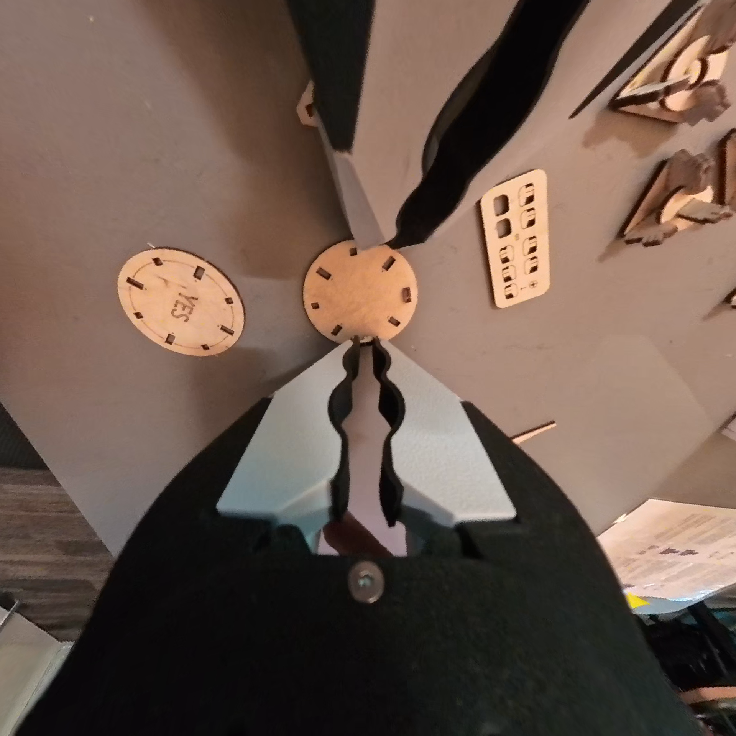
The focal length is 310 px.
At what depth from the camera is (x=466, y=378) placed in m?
0.179

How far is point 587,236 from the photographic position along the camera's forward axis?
0.442 feet

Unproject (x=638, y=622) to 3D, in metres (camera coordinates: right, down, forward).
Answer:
(1.722, 1.620, 1.964)

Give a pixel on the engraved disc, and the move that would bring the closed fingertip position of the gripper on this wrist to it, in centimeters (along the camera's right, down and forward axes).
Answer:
(181, 302), offset (-8.5, -1.5, -1.2)

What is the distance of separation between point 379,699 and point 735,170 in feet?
0.654

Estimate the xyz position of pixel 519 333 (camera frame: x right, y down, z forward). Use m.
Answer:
(0.080, -0.018, 0.163)

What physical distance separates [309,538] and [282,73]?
0.454ft

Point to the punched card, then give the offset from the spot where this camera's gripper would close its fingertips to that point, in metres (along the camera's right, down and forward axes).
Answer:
(515, 243), offset (0.063, -0.039, -0.020)

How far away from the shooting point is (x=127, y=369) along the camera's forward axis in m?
0.163

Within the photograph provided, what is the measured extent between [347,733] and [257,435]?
59 mm

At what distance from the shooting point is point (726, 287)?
0.152 meters

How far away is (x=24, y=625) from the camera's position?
2235 mm

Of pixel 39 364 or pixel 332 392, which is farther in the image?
pixel 39 364

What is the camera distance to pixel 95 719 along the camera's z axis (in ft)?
0.122

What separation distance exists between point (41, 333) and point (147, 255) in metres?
0.074

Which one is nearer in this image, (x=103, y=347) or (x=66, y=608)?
(x=103, y=347)

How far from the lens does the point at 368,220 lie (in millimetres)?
92

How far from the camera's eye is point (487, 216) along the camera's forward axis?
125 millimetres

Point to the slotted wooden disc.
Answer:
(359, 293)

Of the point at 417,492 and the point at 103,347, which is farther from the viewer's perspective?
the point at 103,347
